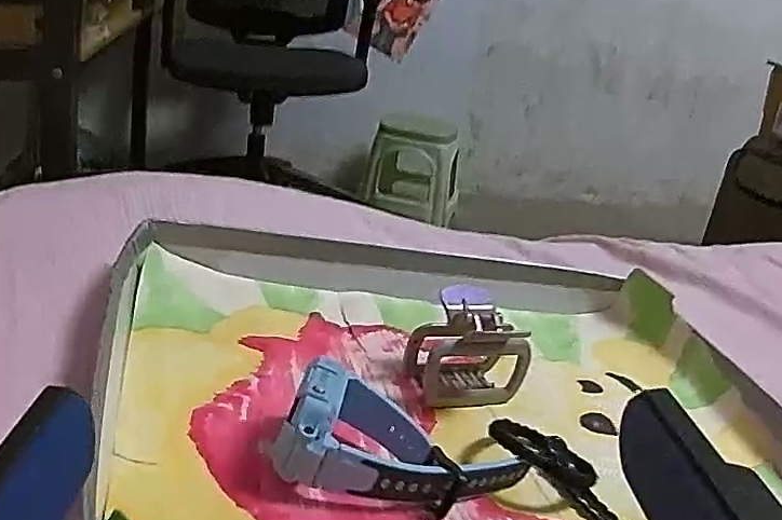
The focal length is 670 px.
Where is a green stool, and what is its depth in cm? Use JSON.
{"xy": [413, 161], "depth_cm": 199.5}
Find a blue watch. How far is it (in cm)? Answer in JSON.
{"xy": [305, 453], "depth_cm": 23.0}
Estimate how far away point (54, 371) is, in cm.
27.7
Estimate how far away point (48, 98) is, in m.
0.891
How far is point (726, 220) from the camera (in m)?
1.500
